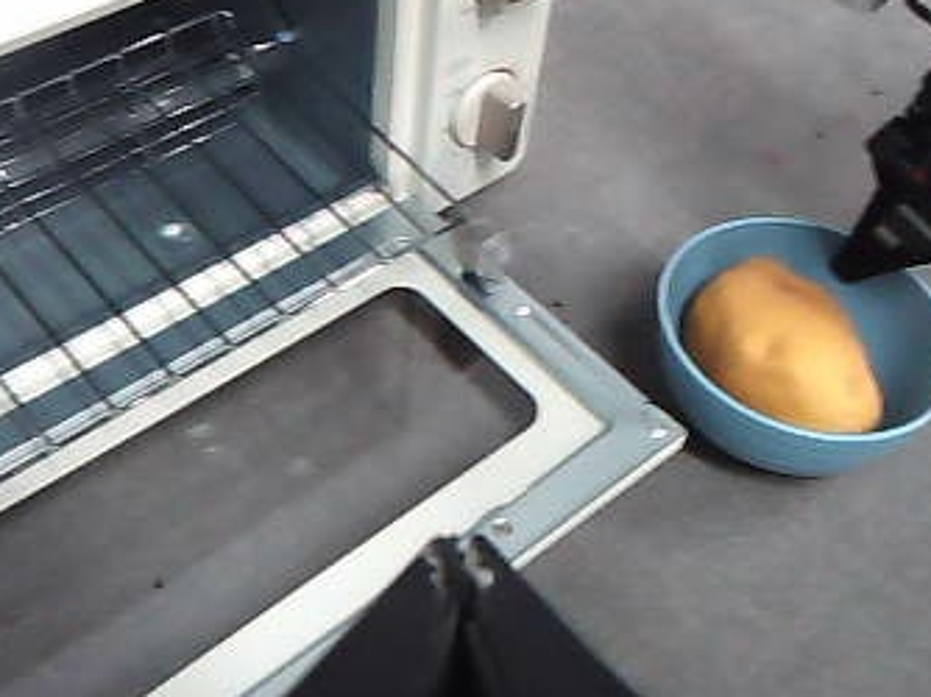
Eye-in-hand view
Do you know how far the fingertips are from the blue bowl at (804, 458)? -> approx. 0.393 meters
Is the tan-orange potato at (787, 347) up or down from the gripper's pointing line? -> down
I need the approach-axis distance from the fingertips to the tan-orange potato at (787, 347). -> approx. 0.356 meters
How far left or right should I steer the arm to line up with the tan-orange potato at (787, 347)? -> 0.128 meters right
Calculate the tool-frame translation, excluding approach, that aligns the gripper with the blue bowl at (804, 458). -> 0.133 meters right, then 0.151 meters down
